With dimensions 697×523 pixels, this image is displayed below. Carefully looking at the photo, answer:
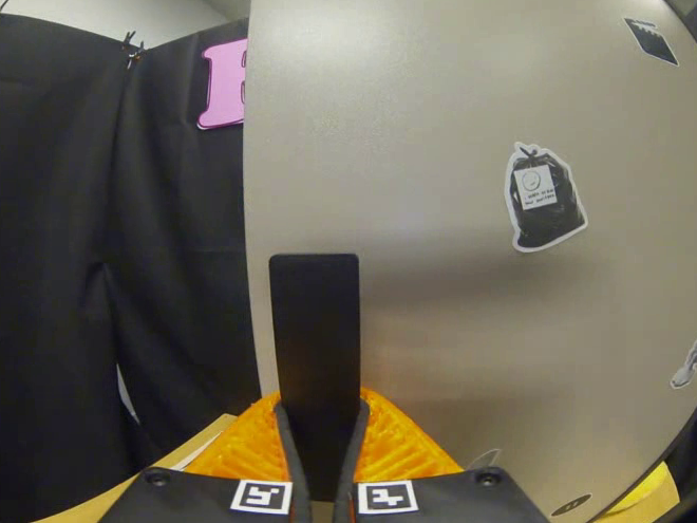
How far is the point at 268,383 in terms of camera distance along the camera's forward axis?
0.169 meters

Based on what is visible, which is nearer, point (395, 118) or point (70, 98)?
point (395, 118)

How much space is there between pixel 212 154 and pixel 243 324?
53.9 centimetres

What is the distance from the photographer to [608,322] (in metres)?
0.133

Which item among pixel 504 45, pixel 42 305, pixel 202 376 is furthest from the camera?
pixel 202 376

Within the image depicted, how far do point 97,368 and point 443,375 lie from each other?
3.699ft

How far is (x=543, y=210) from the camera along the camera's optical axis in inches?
5.22

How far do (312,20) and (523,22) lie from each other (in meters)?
0.115

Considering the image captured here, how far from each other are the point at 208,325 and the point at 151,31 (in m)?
2.215

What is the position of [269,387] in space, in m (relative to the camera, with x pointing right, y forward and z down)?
(-0.041, 0.169, 0.078)

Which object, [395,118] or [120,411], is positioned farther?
[120,411]

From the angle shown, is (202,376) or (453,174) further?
(202,376)

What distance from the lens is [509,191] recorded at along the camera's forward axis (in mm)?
134

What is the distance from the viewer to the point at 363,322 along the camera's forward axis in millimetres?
154

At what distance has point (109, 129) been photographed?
0.864 m

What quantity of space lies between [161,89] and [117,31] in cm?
125.6

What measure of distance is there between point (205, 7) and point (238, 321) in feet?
9.193

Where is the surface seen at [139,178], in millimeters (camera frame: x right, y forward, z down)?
(-635, 863, -285)

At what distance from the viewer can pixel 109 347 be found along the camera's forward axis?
2.880 ft

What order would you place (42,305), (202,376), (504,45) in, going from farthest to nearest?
(202,376) → (42,305) → (504,45)

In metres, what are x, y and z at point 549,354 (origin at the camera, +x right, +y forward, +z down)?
(0.100, 0.141, 0.053)

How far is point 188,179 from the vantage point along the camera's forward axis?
2.778 feet

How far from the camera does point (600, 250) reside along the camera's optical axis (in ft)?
0.424
